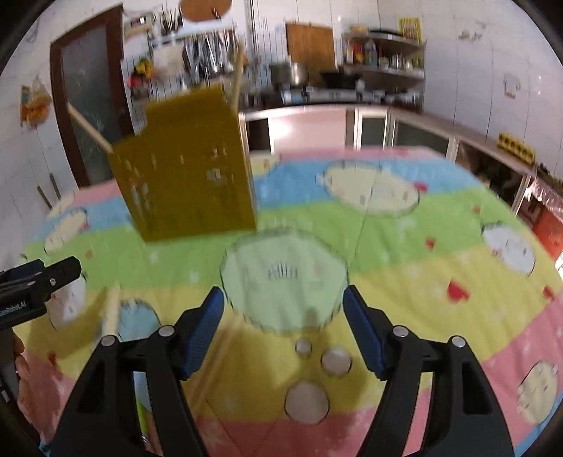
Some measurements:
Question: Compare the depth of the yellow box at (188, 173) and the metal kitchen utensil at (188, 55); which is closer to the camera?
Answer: The yellow box.

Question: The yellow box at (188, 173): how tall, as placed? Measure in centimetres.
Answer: 14.2 cm.

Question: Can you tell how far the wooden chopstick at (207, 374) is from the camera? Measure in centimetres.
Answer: 12.3 cm.

